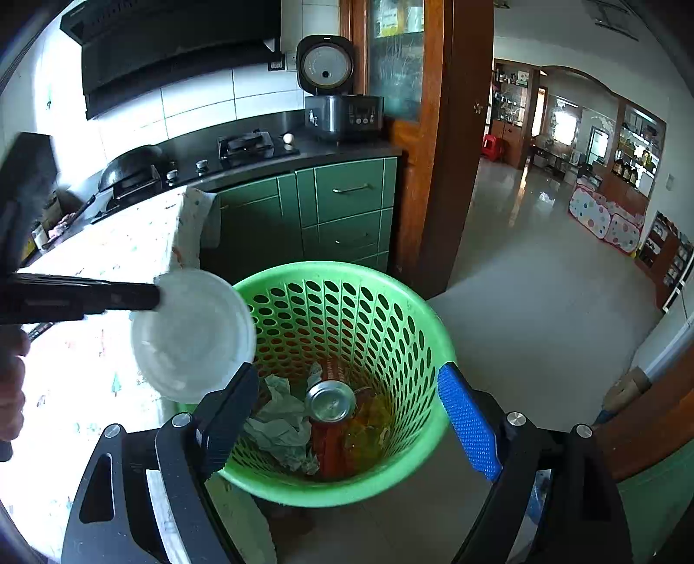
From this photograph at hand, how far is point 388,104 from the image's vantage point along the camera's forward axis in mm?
926

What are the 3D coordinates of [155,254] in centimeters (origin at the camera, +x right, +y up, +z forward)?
(-29.5, 6.3, 33.6)

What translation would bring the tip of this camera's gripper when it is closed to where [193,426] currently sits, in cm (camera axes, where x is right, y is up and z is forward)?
(-4.8, -0.4, -6.4)

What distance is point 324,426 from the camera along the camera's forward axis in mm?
314

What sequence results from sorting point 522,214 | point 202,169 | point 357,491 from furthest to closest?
point 522,214 > point 202,169 > point 357,491

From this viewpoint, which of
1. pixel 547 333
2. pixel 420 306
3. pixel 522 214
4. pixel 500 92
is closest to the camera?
pixel 420 306

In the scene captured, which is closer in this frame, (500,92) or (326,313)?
(326,313)

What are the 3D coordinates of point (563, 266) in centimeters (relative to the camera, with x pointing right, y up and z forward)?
(176.1, 23.5, 162.9)

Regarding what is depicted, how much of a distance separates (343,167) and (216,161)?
0.456 m

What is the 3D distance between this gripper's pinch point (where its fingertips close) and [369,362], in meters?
0.273

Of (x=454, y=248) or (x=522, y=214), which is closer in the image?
(x=454, y=248)

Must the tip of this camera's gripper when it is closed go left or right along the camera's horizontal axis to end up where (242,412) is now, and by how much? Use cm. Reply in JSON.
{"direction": "left", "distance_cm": 3.9}

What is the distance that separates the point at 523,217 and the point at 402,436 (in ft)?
9.124

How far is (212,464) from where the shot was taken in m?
0.060

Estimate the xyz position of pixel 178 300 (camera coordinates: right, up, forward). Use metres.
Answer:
(-0.116, -0.003, 0.160)

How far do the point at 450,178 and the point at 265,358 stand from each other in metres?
0.896

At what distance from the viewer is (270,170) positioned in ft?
2.330

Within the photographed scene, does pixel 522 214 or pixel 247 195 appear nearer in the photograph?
pixel 247 195

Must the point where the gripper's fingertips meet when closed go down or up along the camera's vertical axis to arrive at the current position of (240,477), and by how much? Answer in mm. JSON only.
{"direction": "down", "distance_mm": 97}

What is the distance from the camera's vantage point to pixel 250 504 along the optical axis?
21.2 cm

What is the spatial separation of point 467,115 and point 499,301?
1.025m

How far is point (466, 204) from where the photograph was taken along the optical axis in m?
1.013

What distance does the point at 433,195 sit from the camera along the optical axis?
2.951 ft

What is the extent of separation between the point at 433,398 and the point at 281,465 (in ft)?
0.711

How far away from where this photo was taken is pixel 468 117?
2.374 feet

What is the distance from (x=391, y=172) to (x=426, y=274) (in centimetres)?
51.3

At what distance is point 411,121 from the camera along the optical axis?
0.807 metres
